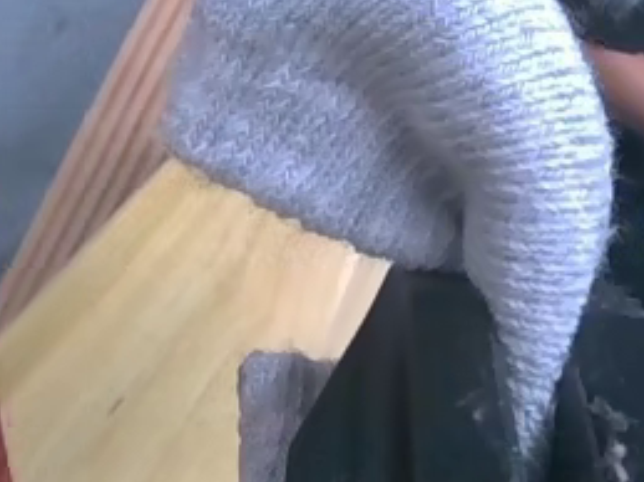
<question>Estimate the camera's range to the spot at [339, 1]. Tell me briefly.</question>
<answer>Approximately 7.2 cm.</answer>
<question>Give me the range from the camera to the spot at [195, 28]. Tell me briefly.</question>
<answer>Around 8.1 cm.</answer>
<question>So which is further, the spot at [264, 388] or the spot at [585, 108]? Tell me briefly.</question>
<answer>I'd go with the spot at [264, 388].</answer>
